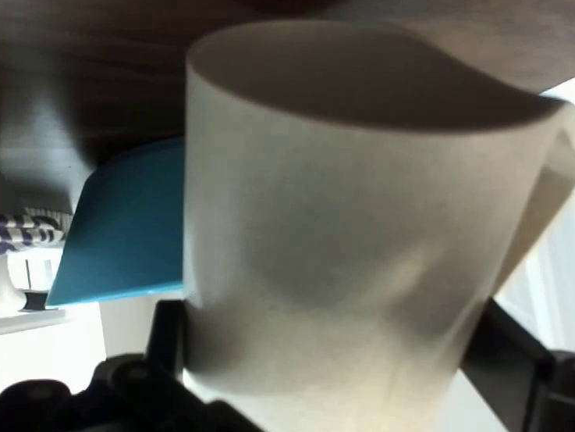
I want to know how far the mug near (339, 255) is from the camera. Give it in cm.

11.4 cm

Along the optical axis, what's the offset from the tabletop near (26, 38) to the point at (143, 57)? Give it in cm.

2.4 cm

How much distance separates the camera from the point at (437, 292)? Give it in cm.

12.4 cm

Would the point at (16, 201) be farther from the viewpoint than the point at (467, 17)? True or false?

true

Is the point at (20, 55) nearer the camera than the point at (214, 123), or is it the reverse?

the point at (214, 123)

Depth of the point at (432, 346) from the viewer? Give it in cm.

13.5 cm

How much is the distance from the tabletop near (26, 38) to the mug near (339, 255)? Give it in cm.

9.6 cm

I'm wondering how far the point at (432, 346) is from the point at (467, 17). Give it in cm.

10.4 cm

